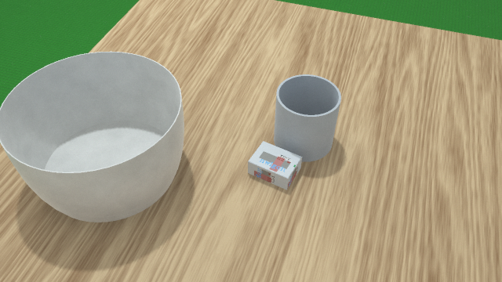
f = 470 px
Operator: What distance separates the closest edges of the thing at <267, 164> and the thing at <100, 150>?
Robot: 10.2 cm
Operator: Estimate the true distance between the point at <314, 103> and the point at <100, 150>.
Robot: 36.3 cm
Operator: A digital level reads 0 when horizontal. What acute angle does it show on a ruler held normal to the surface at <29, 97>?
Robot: 1 deg
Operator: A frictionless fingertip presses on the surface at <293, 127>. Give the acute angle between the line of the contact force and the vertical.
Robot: 90 deg
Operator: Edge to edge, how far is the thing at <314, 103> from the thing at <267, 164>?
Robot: 1.0 cm
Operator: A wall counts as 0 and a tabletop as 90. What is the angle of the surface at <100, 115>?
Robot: 19 deg
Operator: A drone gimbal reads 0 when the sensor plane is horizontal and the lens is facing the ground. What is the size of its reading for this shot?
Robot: 44 deg
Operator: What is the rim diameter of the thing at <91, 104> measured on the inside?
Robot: 24.6 cm
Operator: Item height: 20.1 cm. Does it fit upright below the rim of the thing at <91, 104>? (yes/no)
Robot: No
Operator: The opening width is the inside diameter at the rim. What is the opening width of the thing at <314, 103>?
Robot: 9.3 cm
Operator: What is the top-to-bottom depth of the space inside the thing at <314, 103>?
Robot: 9.7 cm
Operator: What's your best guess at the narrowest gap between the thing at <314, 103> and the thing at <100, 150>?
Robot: 14.4 cm
